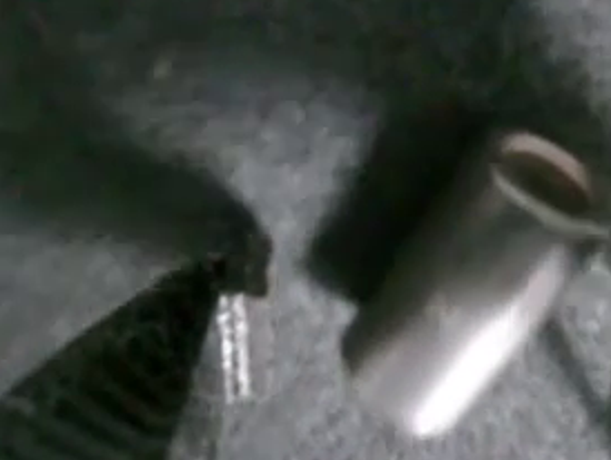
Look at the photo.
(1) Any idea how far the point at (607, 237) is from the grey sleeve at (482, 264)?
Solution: roughly 1.5 cm
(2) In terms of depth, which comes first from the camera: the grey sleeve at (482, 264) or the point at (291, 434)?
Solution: the grey sleeve at (482, 264)
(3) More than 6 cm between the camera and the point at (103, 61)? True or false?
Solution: true
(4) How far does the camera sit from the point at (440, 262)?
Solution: roughly 11.9 cm
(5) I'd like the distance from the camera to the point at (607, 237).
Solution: roughly 11.6 cm
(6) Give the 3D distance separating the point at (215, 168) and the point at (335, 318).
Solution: roughly 2.8 cm
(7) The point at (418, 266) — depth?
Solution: roughly 12.2 cm
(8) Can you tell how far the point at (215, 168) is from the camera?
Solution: roughly 12.1 cm
